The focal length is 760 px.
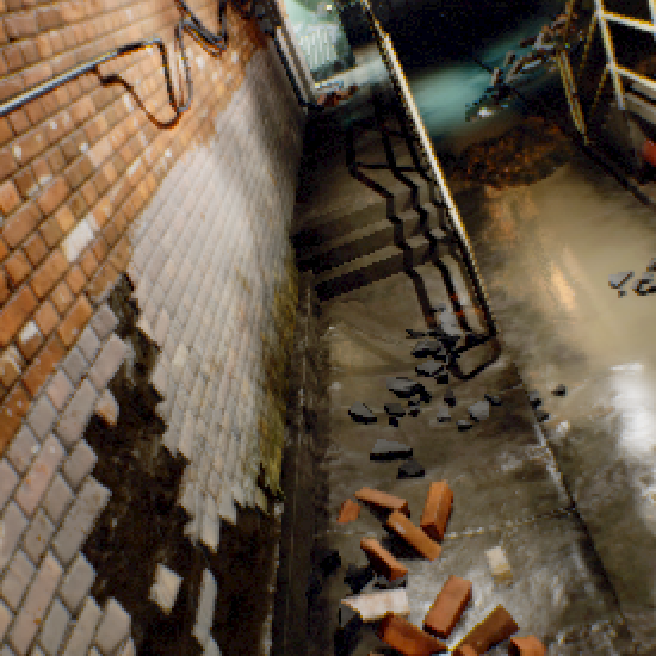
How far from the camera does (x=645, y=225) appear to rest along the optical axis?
6633 mm

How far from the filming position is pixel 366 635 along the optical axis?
11.5 feet

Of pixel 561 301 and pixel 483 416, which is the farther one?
pixel 561 301

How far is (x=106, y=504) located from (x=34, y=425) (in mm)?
338

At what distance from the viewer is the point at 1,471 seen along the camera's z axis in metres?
2.01

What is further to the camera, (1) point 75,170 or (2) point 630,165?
(2) point 630,165

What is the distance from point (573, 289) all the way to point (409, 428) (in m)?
2.11

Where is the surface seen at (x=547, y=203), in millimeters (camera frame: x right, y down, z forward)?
(2286, -1291, 7876)

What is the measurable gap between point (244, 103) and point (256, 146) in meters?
0.45

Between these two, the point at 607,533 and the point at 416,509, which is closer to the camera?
the point at 607,533

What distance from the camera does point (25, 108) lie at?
8.95 ft

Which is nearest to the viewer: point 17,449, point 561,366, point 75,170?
point 17,449

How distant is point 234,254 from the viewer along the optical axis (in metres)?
5.00

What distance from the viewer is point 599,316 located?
5700mm

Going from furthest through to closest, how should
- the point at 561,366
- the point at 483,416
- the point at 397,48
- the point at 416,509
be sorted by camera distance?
the point at 397,48 → the point at 561,366 → the point at 483,416 → the point at 416,509

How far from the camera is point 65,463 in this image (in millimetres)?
2297

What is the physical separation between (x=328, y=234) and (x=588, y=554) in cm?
404

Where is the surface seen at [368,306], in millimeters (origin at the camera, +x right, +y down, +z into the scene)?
(349, -184, 6417)

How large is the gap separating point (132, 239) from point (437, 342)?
3.00m

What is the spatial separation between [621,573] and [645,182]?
446cm

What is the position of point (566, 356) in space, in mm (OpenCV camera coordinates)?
(1714, 202, 5428)

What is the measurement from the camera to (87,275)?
285cm

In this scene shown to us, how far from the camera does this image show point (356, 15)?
20.1 metres
